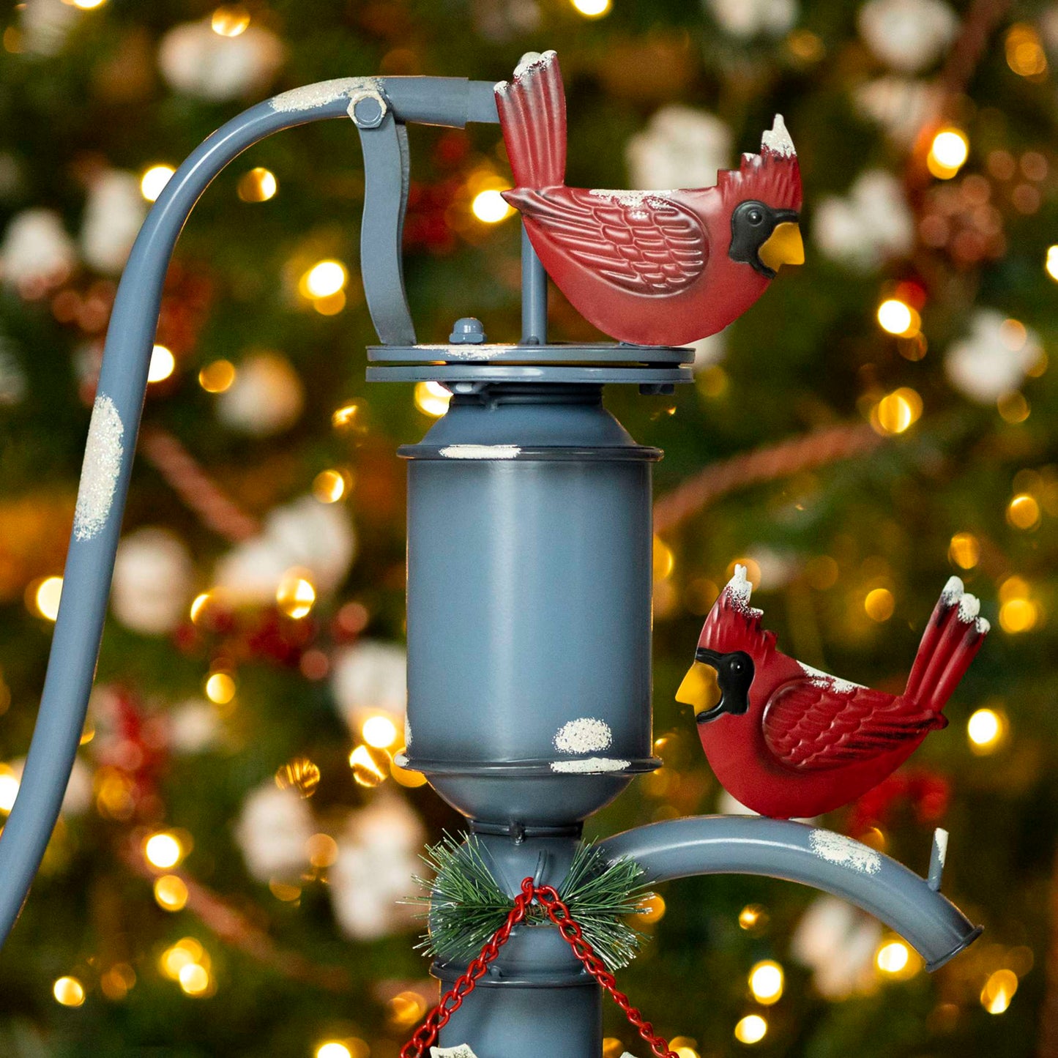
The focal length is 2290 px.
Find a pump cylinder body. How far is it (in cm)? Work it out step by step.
Pixel: (528, 606)
Opposite edges: (528, 387), (528, 825)
Size in the image = 825 - 387 = 438 px
Physical size ≈ 18.0 cm
Distance from the camera = focal length × physical size / size in the image = 2290 × 18.0 / 438 = 94.1 cm
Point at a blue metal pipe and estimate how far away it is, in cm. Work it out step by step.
Pixel: (802, 867)
Opposite edges: (608, 838), (980, 927)
Size in the image = √((980 - 608)² + (927 - 838)²) = 382 px
Physical size ≈ 16.3 cm
Distance from the camera = focal length × physical size / size in the image = 2290 × 16.3 / 382 = 97.7 cm
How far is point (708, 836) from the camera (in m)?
0.978
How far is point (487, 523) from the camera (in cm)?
93.8
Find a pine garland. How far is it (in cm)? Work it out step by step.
Pixel: (487, 903)
Opposite edges: (414, 898), (642, 908)
Size in the image = √((642 - 414)² + (908 - 898)²) = 228 px
Physical size ≈ 9.4 cm
Distance from the camera = focal length × physical size / size in the image = 2290 × 9.4 / 228 = 94.4 cm
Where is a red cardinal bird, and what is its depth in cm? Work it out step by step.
Pixel: (813, 710)
Opposite edges: (699, 727), (962, 676)
Size in the image = √((962 - 699)² + (727 - 676)²) = 268 px
Physical size ≈ 11.5 cm
Distance from the camera = focal length × physical size / size in the image = 2290 × 11.5 / 268 = 98.3 cm
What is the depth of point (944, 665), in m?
1.018
